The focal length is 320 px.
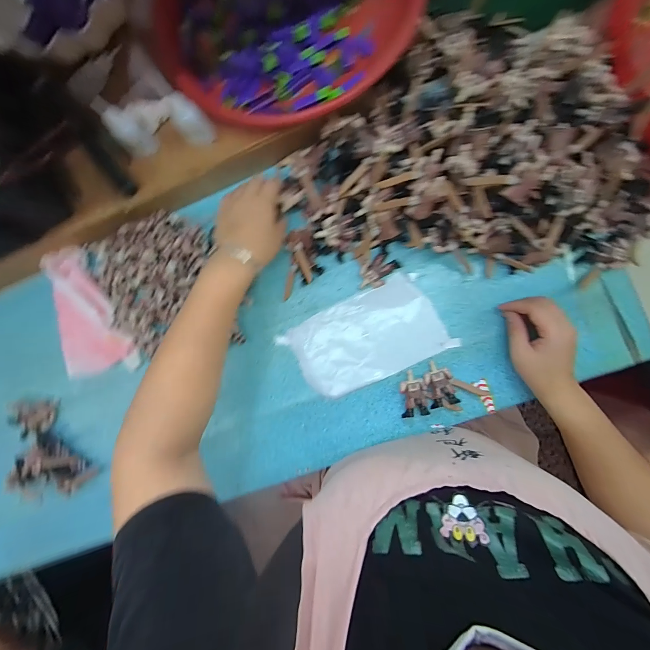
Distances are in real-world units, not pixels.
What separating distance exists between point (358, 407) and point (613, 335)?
0.337m

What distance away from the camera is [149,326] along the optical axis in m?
0.434

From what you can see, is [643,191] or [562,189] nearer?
[562,189]

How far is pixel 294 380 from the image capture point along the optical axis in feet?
1.455

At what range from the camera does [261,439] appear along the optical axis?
0.449 meters

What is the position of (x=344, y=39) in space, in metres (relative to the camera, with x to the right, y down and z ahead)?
(0.023, -0.334, 0.369)

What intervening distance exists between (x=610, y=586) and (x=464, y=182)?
0.368 metres

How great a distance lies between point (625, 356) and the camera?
1.303 feet

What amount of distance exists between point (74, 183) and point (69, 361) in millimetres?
251

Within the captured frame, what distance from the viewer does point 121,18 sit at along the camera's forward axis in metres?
0.393

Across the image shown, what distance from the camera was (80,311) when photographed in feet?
1.480

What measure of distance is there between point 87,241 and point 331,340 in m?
0.378

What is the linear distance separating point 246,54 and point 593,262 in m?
0.489

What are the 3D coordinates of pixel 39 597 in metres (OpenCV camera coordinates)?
(-0.525, 0.501, 0.579)

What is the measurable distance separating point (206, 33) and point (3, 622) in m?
0.975

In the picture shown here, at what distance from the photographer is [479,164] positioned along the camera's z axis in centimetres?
36.3

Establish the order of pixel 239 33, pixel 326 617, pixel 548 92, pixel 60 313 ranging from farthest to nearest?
pixel 60 313 → pixel 239 33 → pixel 548 92 → pixel 326 617

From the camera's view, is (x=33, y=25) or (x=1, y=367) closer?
(x=33, y=25)

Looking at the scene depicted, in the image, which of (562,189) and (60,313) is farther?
(60,313)

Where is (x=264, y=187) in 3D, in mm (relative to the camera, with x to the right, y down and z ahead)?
(-73, -166, 380)

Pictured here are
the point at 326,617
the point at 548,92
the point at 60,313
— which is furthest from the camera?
the point at 60,313

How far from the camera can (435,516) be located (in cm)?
24.9

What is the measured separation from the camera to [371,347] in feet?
1.420
